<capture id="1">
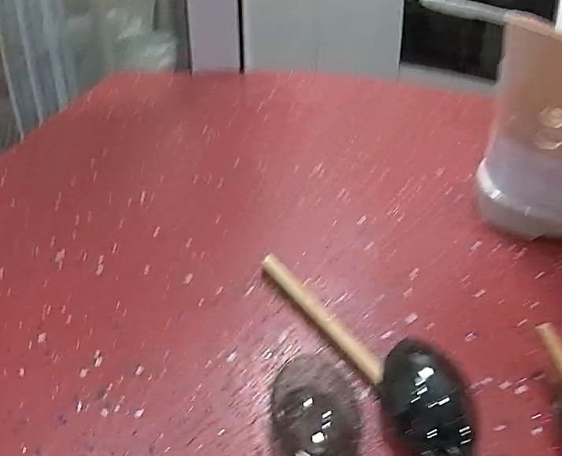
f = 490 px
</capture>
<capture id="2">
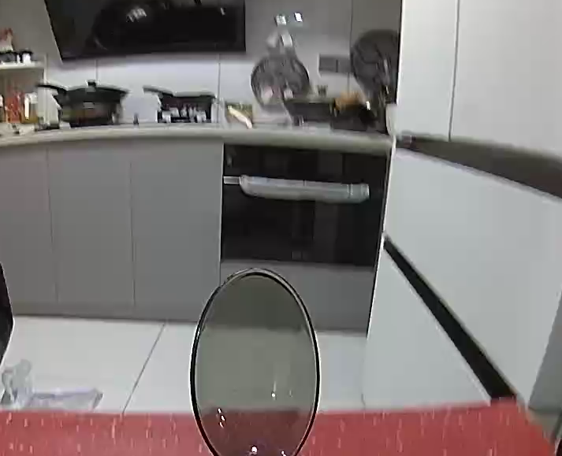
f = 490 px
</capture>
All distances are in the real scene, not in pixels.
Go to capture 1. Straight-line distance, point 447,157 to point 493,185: 0.094 m.
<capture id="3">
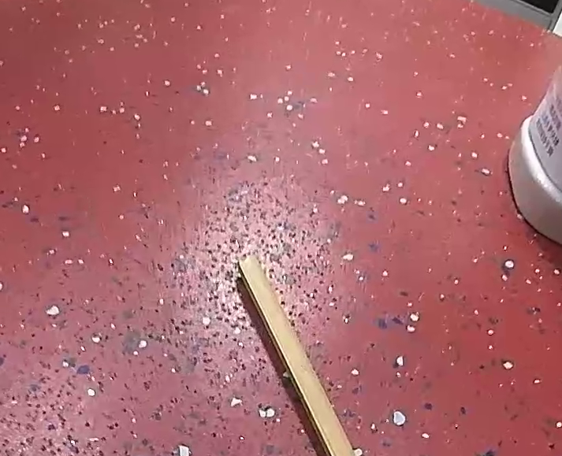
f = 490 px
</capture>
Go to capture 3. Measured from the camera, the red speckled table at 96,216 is 0.168 m away.
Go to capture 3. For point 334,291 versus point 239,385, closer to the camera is point 239,385.
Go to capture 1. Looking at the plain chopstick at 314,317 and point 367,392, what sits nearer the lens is point 367,392.
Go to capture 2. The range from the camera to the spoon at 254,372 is 0.114 m.
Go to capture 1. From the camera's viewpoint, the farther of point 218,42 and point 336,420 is point 218,42.
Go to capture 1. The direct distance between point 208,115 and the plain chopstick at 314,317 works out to 0.300 m.
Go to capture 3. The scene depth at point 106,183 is 0.181 m.
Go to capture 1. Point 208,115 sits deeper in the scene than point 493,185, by 0.165 m.
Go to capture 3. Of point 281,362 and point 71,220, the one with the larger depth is point 71,220.
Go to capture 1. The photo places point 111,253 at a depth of 0.263 m.
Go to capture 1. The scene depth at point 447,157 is 0.382 m.
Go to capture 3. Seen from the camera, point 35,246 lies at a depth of 0.157 m.
